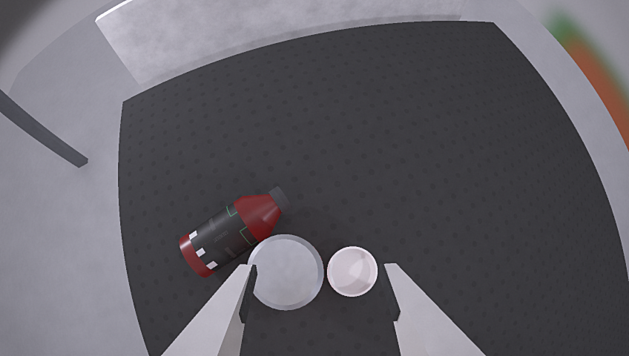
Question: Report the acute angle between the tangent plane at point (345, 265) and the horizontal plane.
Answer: 0°

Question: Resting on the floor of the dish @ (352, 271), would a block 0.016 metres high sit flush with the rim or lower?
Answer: No

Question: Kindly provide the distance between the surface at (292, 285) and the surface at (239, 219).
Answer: 0.118 metres

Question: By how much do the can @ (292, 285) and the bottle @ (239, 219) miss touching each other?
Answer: 0.023 metres

